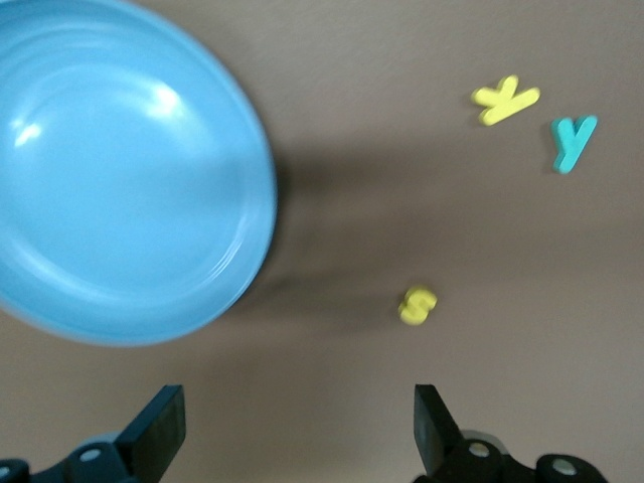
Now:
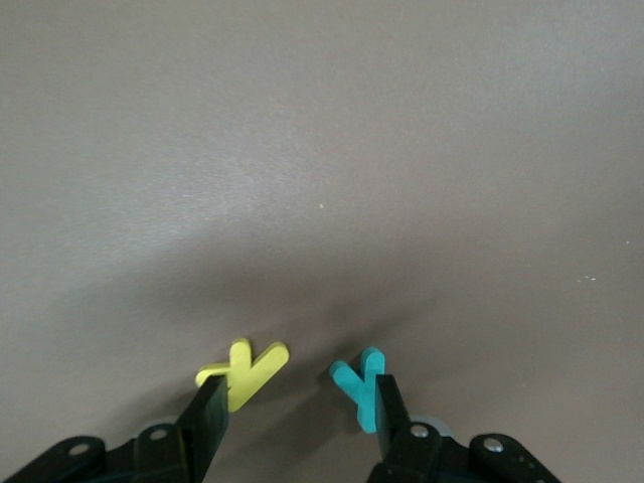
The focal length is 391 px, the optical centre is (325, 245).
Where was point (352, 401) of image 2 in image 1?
[560, 145]
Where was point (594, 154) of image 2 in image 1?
out of view
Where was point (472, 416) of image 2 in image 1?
[627, 188]
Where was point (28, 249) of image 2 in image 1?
out of view
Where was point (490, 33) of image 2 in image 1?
out of view
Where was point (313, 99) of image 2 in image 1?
out of view
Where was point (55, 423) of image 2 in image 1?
[377, 92]
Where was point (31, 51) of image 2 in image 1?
out of view
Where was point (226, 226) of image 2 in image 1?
out of view
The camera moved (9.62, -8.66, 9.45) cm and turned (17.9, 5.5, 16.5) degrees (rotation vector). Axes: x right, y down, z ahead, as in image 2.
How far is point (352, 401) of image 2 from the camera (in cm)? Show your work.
In image 1: (560, 145)
Lens distortion: small
With the camera's turn undone = (560, 145) rotated by (-17.9, -5.5, -16.5) degrees = (484, 218)
Parallax in y = 218 − 401 = -183 px
Pixels from centre = 218 − 245 = -27 px
Depth = (focal length × move down − pixels from centre × move ahead) / parallax = (391 × (-8.66) − (-27) × 9.45) / (-183) = (-3386.06 − (-255.15)) / (-183) = -3130.91 / (-183) = 17.1 cm
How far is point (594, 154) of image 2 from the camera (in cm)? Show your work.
In image 1: out of view, so can't triangulate
Depth by eye ≈ 19.3 cm
